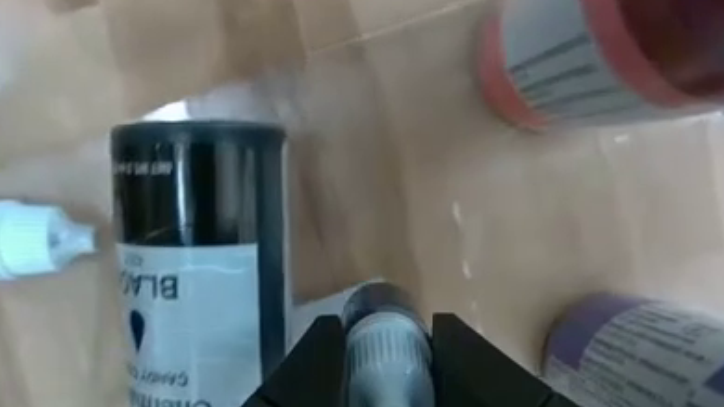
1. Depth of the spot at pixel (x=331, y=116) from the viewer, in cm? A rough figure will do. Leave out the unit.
15
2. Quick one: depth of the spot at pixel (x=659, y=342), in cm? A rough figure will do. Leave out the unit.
11
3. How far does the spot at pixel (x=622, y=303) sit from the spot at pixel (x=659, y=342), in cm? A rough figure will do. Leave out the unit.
3
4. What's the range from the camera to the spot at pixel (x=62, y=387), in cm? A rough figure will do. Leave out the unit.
15
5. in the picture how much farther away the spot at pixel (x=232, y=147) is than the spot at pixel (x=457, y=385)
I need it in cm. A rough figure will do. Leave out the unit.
3
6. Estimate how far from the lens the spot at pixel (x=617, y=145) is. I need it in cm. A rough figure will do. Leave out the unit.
15
